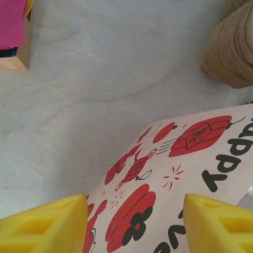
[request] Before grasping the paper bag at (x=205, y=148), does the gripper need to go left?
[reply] Nope.
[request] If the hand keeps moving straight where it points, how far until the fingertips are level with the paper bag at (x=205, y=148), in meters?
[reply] 0.055 meters.
